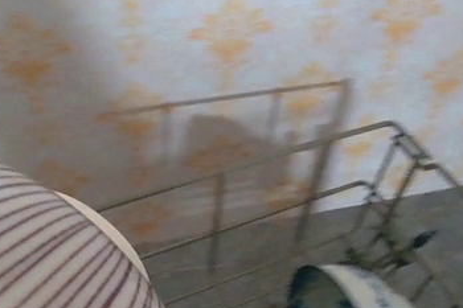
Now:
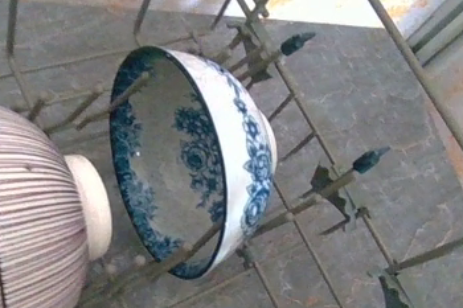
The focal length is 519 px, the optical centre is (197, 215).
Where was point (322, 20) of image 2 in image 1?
[447, 186]
